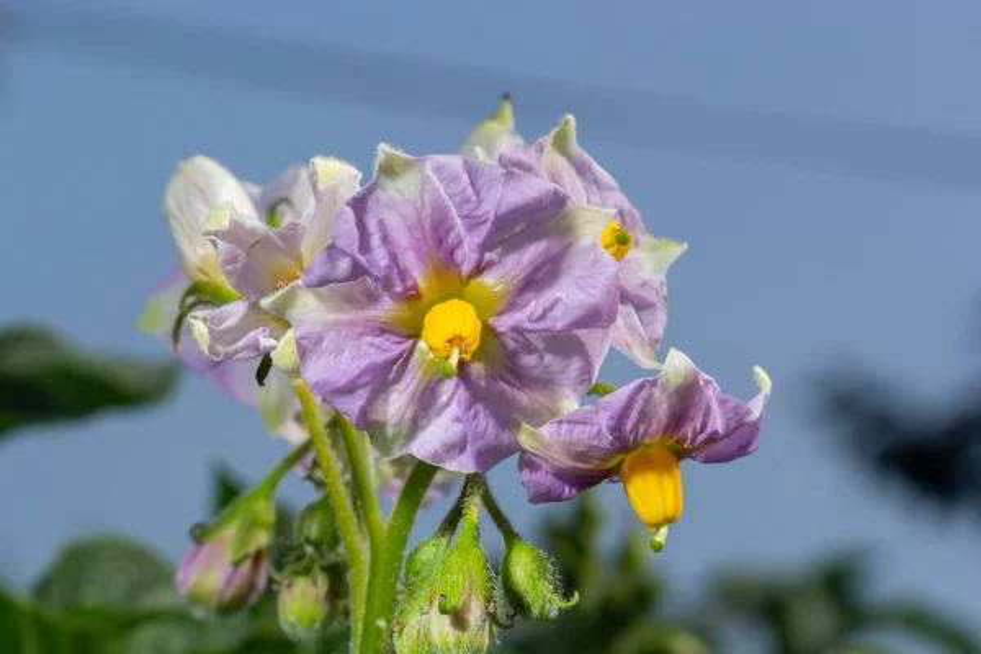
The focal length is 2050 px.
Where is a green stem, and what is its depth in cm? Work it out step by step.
Pixel: (363, 481)
Opposite edges: (342, 416), (380, 546)
Size in pixels = √((380 - 342)² + (546 - 416)²) = 135 px
Actual size ≈ 1.3 cm
Distance = focal length × actual size / size in pixels = 2050 × 1.3 / 135 = 19.7 cm
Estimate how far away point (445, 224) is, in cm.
18.5
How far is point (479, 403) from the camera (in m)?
0.18
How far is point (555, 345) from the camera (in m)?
0.19
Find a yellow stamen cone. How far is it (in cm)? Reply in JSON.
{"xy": [654, 486], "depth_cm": 18.5}
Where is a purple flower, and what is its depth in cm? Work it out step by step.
Pixel: (453, 309)
Opposite edges: (303, 371), (600, 250)
Size in pixels = √((600 - 303)² + (371 - 250)²) = 321 px
Actual size ≈ 2.9 cm
Distance = focal length × actual size / size in pixels = 2050 × 2.9 / 321 = 18.5 cm
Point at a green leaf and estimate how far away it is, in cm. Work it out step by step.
Pixel: (107, 577)
Opposite edges: (38, 582), (172, 577)
Size in pixels = √((172 - 38)² + (582 - 577)²) = 134 px
Actual size ≈ 1.9 cm
Distance = focal length × actual size / size in pixels = 2050 × 1.9 / 134 = 29.1 cm
